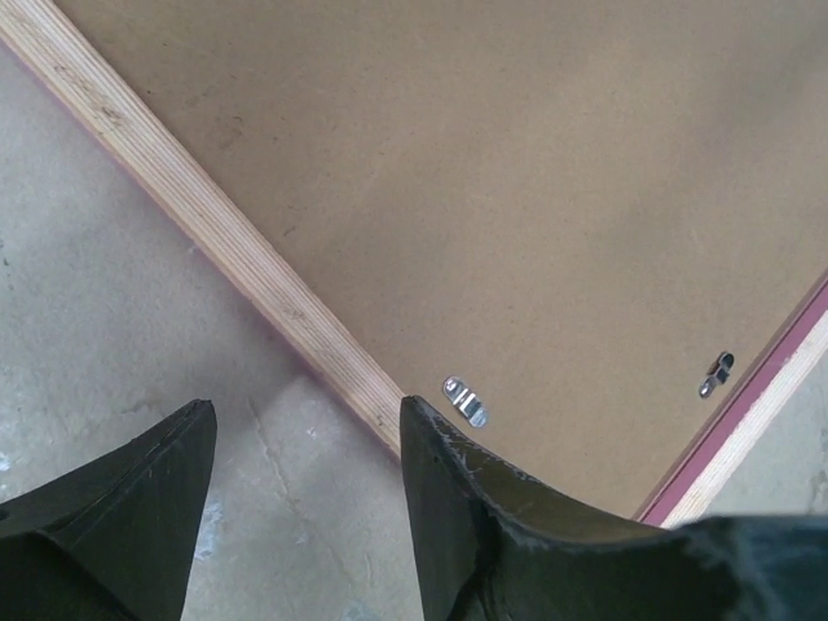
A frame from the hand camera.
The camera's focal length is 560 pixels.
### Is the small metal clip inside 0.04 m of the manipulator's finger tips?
Nope

